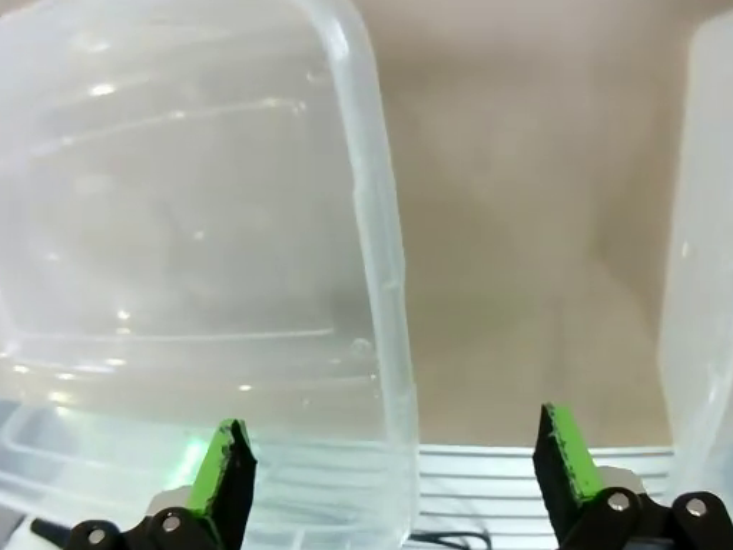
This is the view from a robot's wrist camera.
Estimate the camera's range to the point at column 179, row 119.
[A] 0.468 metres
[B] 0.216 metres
[B] 0.216 metres

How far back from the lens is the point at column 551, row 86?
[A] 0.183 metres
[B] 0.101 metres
[A] 0.183 metres

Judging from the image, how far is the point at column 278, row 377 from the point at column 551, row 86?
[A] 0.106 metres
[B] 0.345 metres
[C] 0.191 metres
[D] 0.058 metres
[C] 0.191 metres

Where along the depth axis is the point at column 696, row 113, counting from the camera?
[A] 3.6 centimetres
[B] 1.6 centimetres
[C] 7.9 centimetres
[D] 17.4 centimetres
[D] 17.4 centimetres

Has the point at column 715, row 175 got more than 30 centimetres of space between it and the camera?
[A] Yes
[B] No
[B] No

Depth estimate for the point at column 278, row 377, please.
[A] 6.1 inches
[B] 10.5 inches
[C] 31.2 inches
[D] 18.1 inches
[B] 10.5 inches

